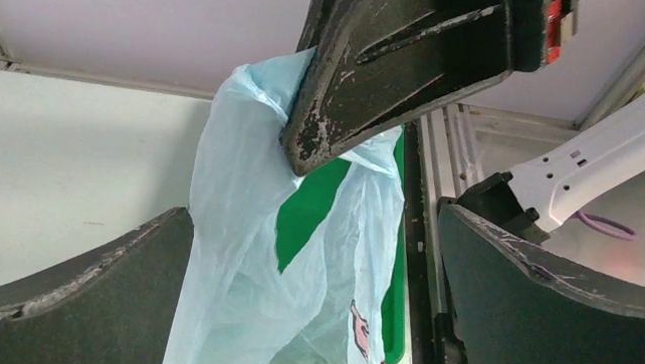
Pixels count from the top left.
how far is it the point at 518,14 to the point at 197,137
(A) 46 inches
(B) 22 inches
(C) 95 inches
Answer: B
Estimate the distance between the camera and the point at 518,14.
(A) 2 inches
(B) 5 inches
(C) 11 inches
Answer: B
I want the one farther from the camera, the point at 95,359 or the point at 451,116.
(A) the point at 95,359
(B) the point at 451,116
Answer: B
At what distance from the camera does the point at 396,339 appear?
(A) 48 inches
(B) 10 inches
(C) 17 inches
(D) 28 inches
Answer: C
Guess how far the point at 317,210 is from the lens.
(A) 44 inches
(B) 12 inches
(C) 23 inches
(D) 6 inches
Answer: C
